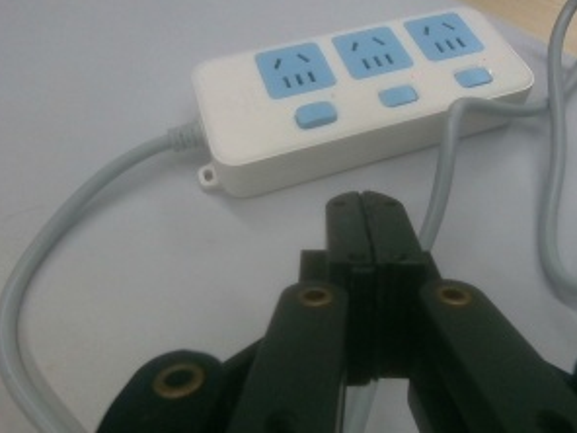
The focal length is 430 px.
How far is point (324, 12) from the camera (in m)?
0.286
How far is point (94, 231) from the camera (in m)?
0.197
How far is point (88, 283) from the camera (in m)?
0.184
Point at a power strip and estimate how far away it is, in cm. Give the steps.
Location: (365, 102)
Endpoints: (205, 135), (518, 56)
Apparent size = sqrt((518 - 205)**2 + (135 - 56)**2) = 323 px
Real size ~ 16.6 cm
Distance = focal length * real size / apparent size = 430 * 16.6 / 323 = 22.1 cm
